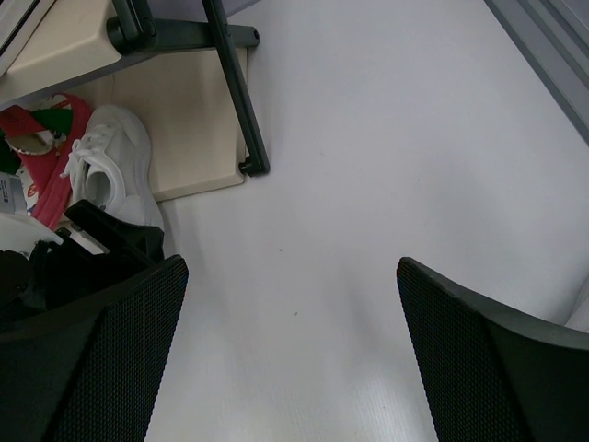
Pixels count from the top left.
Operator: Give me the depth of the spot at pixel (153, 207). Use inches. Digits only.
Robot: 16.9
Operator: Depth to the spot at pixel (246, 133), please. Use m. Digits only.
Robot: 0.405
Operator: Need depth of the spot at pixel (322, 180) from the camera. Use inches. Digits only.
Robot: 16.2
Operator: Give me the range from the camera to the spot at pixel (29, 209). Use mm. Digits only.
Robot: 466
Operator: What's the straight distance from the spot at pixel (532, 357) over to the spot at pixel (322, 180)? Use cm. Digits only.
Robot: 35.4
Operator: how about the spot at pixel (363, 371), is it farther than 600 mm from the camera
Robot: No.
